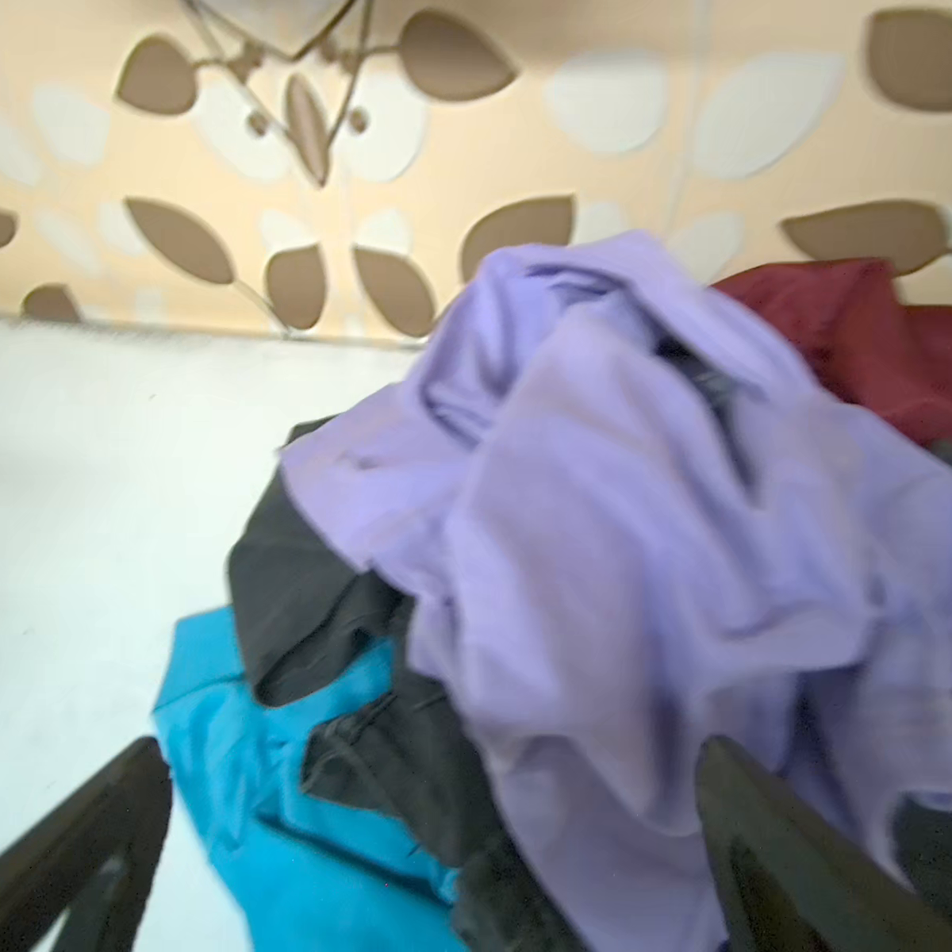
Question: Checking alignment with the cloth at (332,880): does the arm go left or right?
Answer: left

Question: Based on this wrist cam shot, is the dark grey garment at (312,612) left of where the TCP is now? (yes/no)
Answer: yes

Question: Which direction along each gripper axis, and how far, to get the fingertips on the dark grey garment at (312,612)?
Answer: left 5.4 cm, down 9.1 cm, forward 14.1 cm

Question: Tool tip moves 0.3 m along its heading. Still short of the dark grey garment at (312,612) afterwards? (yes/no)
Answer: no

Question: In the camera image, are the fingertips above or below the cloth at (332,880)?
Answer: above

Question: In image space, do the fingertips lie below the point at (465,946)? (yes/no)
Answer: no

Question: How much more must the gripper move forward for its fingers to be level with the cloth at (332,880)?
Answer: 7.2 cm

